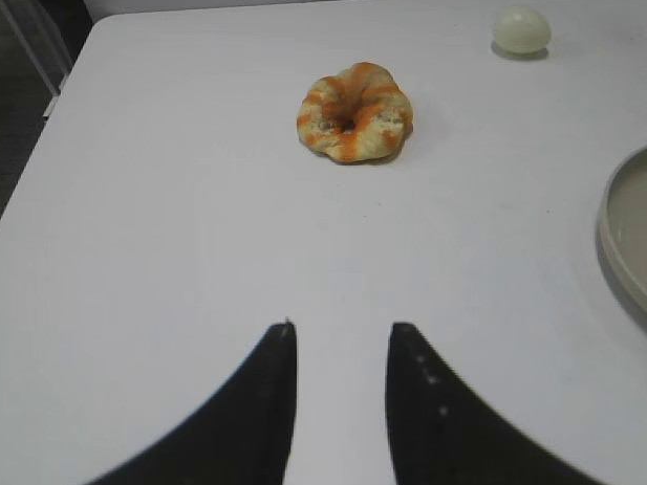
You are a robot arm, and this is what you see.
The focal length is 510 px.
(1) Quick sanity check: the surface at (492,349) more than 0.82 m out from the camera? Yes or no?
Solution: No
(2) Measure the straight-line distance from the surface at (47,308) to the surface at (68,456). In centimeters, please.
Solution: 10.7 cm
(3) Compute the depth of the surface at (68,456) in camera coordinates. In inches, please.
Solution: 12.2 in
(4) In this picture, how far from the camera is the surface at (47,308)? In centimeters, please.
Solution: 36.7 cm
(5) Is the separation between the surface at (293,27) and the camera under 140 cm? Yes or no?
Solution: Yes
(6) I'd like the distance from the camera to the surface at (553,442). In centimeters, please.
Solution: 30.5 cm
